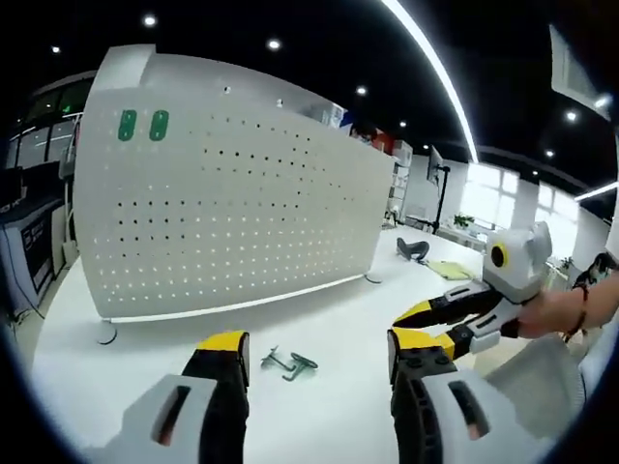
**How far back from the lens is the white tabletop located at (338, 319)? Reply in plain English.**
The depth is 1.3 ft.

